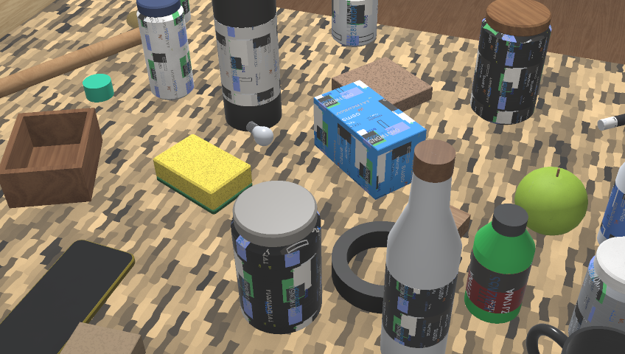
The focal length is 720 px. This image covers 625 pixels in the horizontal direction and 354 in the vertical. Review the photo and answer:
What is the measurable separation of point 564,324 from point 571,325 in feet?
0.083

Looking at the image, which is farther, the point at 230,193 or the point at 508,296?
the point at 230,193

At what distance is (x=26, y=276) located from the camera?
0.751 m

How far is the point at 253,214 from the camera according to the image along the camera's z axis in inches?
24.54

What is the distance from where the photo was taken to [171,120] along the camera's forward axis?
963mm

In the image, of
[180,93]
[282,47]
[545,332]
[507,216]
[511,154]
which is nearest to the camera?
[545,332]

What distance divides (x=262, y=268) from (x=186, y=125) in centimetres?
37.9

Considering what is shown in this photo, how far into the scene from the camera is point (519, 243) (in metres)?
0.640

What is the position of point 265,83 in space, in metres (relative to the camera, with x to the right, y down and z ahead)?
(-0.058, -0.116, 0.901)

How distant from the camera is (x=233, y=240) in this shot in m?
0.638

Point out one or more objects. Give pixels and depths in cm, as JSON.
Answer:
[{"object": "bottle", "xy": [500, 266], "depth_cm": 64.5}, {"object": "jar", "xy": [278, 256], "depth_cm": 61.4}, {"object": "cylinder", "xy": [98, 88], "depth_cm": 98.6}]

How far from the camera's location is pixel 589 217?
805 millimetres

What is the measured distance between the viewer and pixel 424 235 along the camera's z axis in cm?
55.3

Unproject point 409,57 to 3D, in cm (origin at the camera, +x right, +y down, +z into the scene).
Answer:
(14.4, -17.7, 107.7)

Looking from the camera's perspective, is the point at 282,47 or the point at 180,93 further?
the point at 282,47

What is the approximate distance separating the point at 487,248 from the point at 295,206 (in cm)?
17.7

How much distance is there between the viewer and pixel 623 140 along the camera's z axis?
91.3cm

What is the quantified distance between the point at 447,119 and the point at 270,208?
0.402 metres
